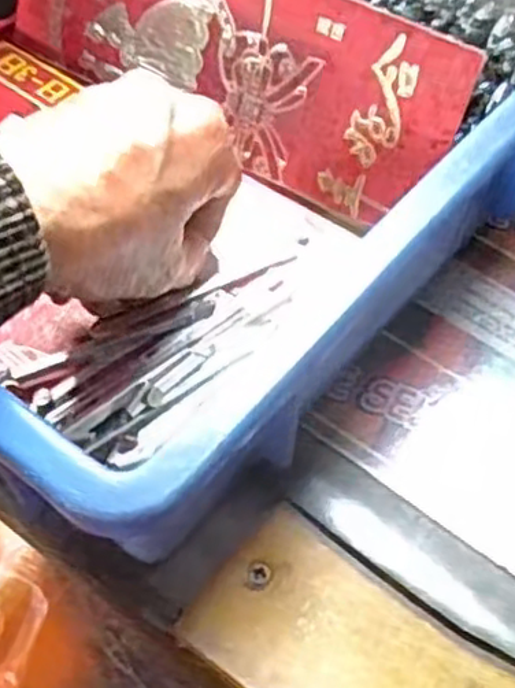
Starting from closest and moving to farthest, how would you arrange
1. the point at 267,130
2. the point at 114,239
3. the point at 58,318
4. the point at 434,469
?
the point at 114,239
the point at 434,469
the point at 58,318
the point at 267,130

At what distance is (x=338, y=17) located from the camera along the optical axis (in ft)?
1.104

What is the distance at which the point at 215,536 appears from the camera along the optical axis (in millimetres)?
286

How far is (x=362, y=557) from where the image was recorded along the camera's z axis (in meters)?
0.277

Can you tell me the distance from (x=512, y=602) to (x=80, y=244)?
172mm

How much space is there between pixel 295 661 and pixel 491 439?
0.107 meters

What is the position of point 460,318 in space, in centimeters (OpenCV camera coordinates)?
(7.9, -1.0, 33.9)

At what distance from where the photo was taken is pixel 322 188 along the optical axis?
0.363 m

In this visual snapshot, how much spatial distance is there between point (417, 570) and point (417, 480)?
3.4 centimetres

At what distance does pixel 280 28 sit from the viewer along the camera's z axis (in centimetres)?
35.2

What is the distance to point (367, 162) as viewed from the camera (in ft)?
1.139

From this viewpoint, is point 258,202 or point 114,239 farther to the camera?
point 258,202

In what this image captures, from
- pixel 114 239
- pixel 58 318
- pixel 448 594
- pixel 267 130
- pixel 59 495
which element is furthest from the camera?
pixel 267 130

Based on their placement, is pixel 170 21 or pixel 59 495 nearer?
pixel 59 495

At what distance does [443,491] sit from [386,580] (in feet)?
0.131

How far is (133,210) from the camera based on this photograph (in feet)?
0.812

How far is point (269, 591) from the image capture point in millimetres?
273

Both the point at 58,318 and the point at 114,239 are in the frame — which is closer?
the point at 114,239

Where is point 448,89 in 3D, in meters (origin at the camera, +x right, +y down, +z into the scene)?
(0.070, -0.092, 0.321)

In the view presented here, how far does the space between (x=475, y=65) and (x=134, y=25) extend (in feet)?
0.517

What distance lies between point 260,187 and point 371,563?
0.169 metres

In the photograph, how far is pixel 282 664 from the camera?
0.259 meters

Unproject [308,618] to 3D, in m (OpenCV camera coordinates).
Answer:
(0.016, 0.086, 0.267)
